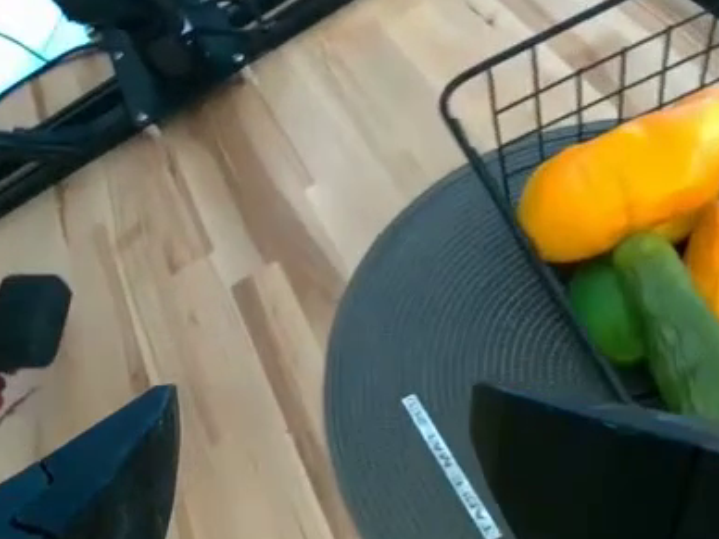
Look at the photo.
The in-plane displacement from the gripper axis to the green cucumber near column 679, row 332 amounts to 177 millimetres right and 53 millimetres down.
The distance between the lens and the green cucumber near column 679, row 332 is 277 millimetres.
